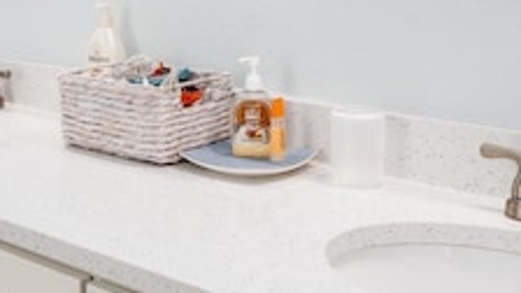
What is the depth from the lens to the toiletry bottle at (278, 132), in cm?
146.0
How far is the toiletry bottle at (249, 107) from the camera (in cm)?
146.7
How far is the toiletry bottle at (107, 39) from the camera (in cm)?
175.0
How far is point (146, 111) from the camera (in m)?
1.53
